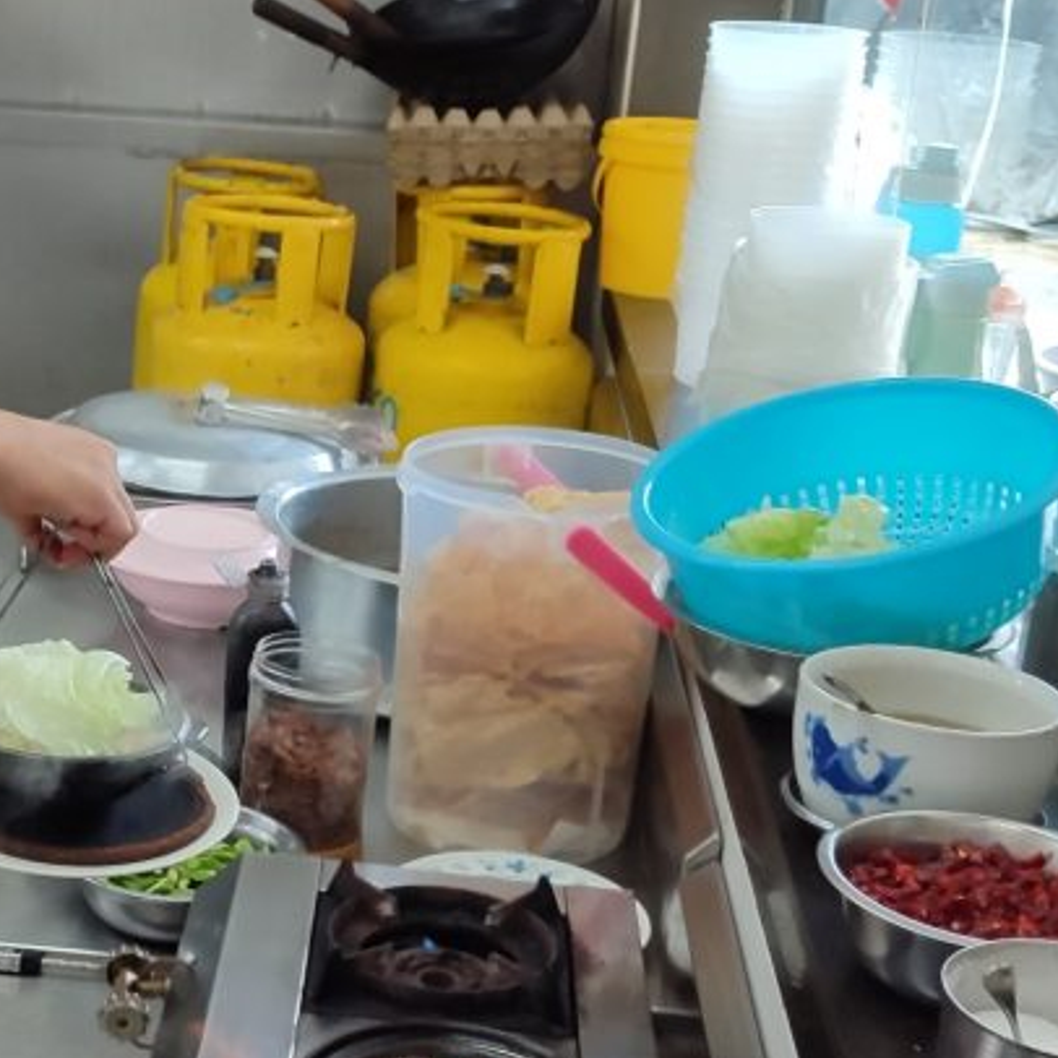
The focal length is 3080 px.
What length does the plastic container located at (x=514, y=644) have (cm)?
30.5

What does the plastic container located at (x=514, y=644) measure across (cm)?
18.7

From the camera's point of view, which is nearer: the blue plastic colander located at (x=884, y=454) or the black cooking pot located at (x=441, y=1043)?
black cooking pot

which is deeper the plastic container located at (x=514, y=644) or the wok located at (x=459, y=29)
wok

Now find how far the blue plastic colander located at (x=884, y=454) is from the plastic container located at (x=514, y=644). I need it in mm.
335

